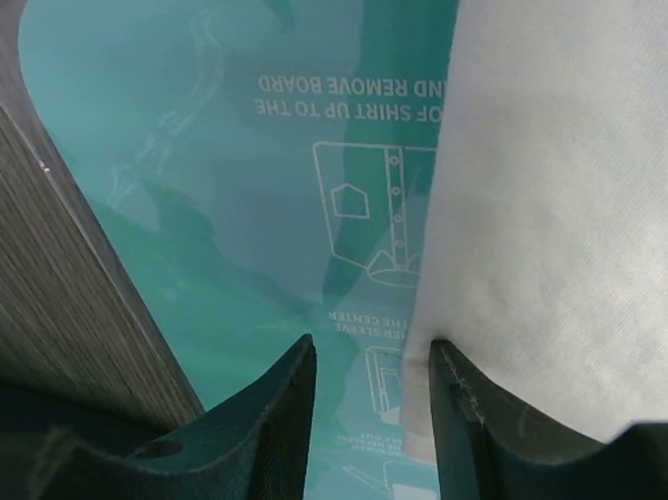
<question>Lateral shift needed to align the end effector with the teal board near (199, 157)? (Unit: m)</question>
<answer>left 0.040m</answer>
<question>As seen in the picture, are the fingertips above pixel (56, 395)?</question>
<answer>yes</answer>
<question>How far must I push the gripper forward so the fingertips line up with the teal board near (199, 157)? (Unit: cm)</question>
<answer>about 1.9cm</answer>
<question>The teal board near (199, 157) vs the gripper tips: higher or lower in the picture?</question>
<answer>higher</answer>
